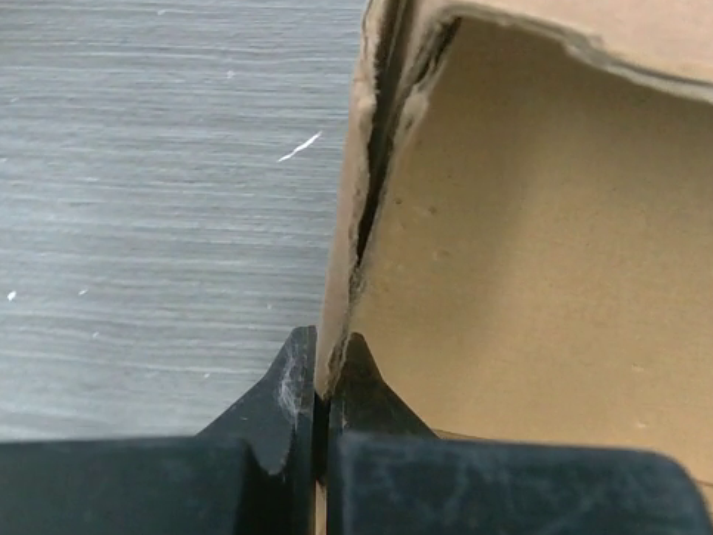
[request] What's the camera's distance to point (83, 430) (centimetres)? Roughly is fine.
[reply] 26 cm
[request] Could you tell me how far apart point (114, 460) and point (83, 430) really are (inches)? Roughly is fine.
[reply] 10 in
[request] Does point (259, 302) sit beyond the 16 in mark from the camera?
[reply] No
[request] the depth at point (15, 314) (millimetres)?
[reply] 271 mm
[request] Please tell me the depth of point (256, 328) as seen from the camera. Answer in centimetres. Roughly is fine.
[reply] 27 cm
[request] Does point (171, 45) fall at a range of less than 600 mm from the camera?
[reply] Yes
